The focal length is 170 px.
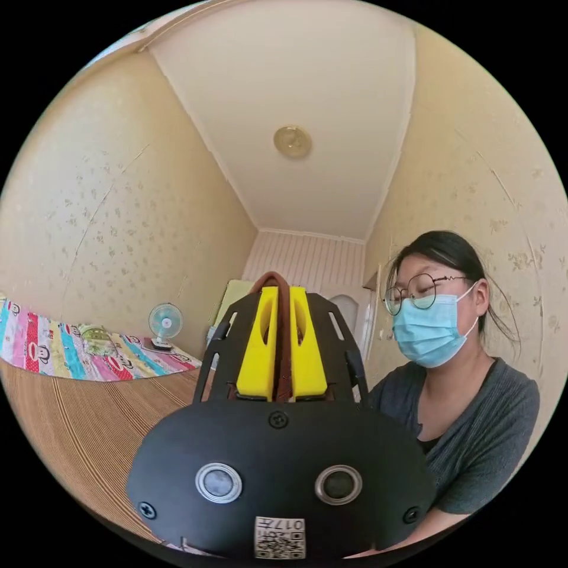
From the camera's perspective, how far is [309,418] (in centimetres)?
4.7

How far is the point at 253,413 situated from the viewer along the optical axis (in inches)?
1.88

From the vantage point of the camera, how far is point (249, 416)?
47 millimetres

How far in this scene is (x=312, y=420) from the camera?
4.6 cm

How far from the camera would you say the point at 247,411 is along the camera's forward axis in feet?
0.159

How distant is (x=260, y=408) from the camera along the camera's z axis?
5.0cm
